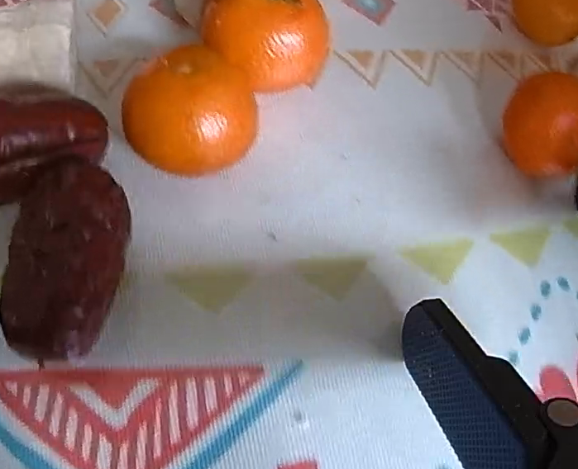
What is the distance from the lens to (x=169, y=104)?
0.11 metres

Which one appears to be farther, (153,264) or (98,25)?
(98,25)

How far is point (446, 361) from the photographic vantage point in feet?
0.32

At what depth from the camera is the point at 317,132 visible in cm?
14.7

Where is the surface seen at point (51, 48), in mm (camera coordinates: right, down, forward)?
(-62, -49, 117)

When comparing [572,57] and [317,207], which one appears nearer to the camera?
[317,207]

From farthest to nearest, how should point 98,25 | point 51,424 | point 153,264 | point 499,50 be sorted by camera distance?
point 499,50, point 98,25, point 153,264, point 51,424

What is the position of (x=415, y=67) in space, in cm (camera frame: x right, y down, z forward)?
(4.5, -5.6, 16.6)

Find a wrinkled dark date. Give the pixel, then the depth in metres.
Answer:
(64, 259), 0.093 metres

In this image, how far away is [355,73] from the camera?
16.0 centimetres

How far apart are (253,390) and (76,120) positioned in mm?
75

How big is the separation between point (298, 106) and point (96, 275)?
0.08m

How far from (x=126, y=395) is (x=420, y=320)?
6.7cm

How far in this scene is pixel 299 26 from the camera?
127 mm

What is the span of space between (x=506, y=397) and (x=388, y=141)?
0.296 ft

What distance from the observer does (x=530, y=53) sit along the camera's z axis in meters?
0.18

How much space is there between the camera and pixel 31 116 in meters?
0.10

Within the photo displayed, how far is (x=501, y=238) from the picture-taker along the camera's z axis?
14.2 cm
